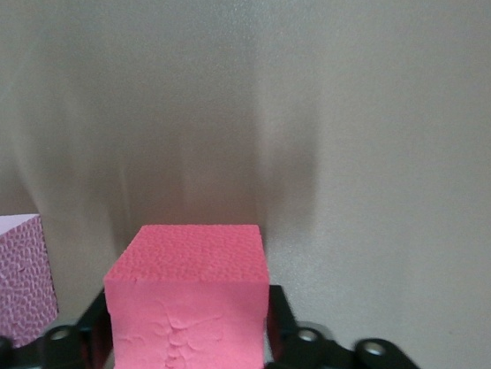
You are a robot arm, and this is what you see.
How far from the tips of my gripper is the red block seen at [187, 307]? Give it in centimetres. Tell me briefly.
Measured at the fingertips, my distance to the red block seen at [187, 307] is 4.6cm.
